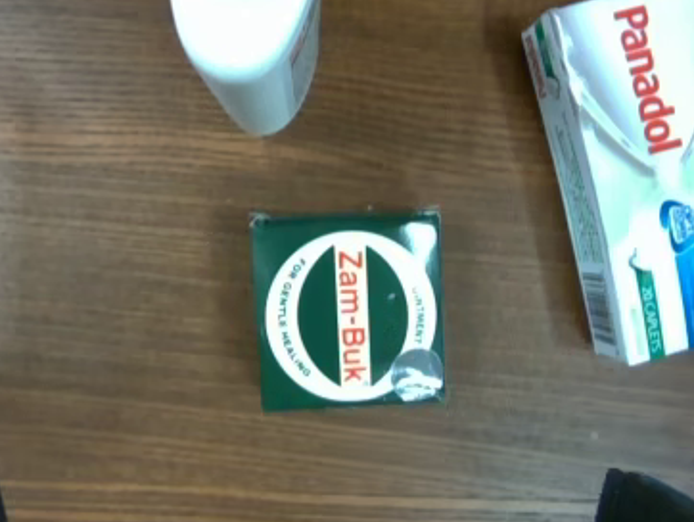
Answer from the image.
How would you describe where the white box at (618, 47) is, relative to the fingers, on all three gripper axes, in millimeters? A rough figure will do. right 96, then up 53, then forward 138
